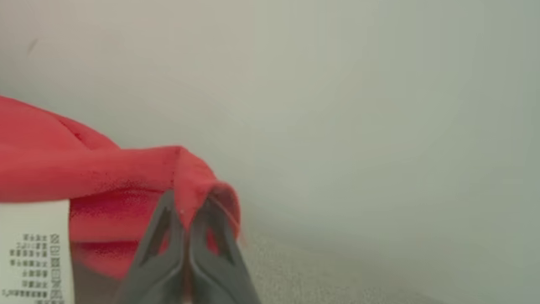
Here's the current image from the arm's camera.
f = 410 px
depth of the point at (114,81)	36.0 centimetres
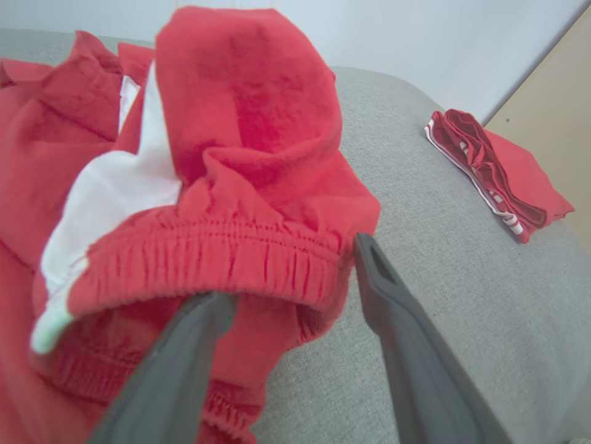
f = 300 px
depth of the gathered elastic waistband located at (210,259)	8.4 centimetres
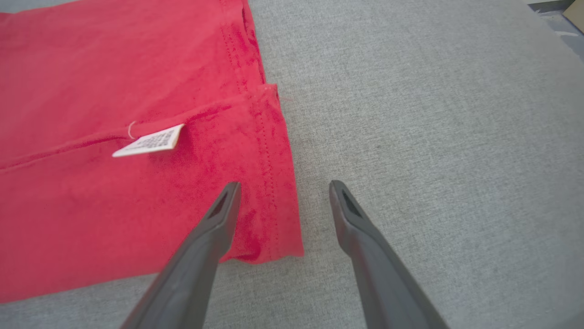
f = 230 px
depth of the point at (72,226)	12.7 centimetres
